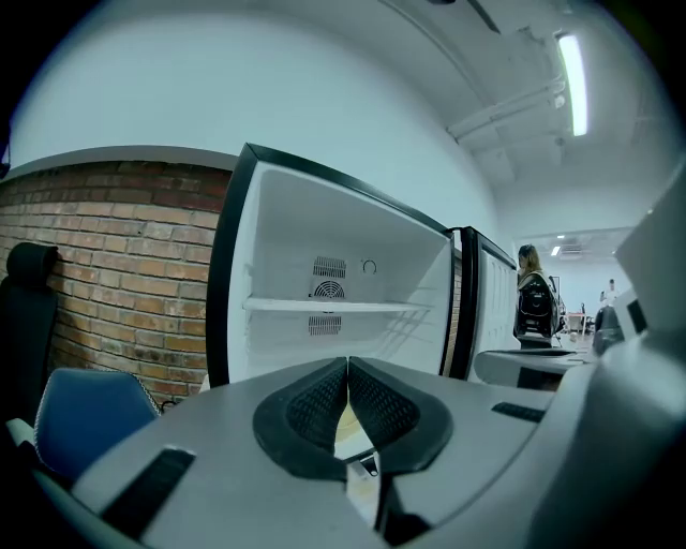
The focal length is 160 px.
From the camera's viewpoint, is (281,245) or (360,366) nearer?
(360,366)

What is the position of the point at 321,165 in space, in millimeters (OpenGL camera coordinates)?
(-29, 139, -179)

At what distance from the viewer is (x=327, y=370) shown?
8.9cm

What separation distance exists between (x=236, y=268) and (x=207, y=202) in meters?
0.535

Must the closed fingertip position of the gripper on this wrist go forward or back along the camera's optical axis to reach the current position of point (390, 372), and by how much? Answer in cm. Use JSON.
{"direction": "back", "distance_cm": 2.7}

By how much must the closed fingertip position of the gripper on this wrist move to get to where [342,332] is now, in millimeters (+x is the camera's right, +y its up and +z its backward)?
(-13, -104, -323)

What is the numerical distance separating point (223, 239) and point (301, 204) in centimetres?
12.0

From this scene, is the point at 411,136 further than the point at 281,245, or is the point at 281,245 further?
the point at 411,136

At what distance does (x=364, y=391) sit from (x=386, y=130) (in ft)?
3.532

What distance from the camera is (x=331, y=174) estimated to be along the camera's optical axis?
0.186 m

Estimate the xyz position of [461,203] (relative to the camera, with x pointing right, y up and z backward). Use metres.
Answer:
(0.982, 0.614, -1.120)

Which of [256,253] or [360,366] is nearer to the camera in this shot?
[360,366]

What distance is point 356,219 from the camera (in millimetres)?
267

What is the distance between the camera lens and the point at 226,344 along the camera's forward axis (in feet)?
0.428

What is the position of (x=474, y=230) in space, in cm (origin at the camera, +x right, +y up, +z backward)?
(27.9, 9.9, -28.7)

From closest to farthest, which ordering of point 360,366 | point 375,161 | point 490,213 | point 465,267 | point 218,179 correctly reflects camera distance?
point 360,366, point 465,267, point 218,179, point 375,161, point 490,213

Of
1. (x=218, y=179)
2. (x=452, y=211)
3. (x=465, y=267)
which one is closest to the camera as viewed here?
(x=465, y=267)

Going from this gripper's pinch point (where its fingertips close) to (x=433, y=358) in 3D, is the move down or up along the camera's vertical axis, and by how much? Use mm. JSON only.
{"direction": "down", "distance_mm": 134}

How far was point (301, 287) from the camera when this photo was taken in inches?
15.04

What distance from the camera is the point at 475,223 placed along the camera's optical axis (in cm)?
129.3

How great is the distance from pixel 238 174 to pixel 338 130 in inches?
25.53

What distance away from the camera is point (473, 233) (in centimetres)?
28.6

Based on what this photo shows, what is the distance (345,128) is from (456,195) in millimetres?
1023

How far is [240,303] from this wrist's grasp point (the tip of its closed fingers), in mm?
124

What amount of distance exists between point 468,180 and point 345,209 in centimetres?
190.0

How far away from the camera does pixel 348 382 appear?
0.327 feet

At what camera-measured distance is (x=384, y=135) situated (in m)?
0.678
